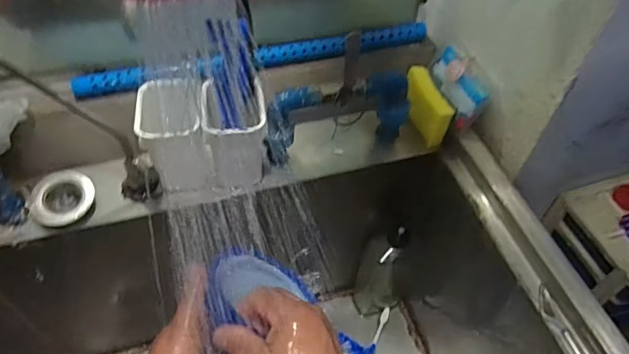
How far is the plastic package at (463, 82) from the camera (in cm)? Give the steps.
Edge pixels: (443, 48), (477, 117)
True size: about 10.7 cm
Size in pixels = sqrt((477 - 443)^2 + (117 - 48)^2) = 77 px
Focal length: about 480 px
Depth = focal length * true size / size in pixels = 480 * 10.7 / 77 = 66.7 cm
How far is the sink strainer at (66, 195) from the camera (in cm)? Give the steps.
Edge pixels: (29, 199), (95, 198)
True size: about 8.1 cm
Size in pixels = sqrt((95 - 29)^2 + (199 - 198)^2) = 66 px
Depth = focal length * true size / size in pixels = 480 * 8.1 / 66 = 58.9 cm
